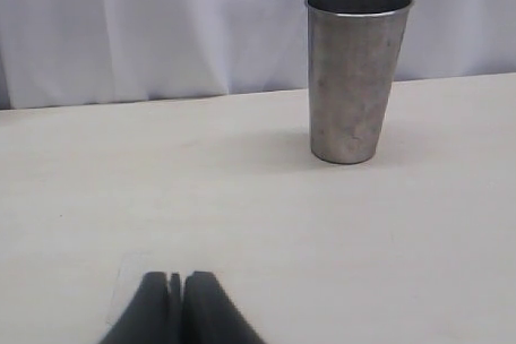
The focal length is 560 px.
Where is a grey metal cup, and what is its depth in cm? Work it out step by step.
Location: (355, 28)
Opposite edges: (309, 76), (394, 73)
Size in pixels = sqrt((394 - 309)^2 + (76 - 73)^2) = 85 px
Real size: about 7.0 cm
Depth = focal length * real size / size in pixels = 560 * 7.0 / 85 = 46.1 cm
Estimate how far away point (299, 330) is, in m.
0.358
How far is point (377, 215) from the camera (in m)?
0.457
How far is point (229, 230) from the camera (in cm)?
45.6
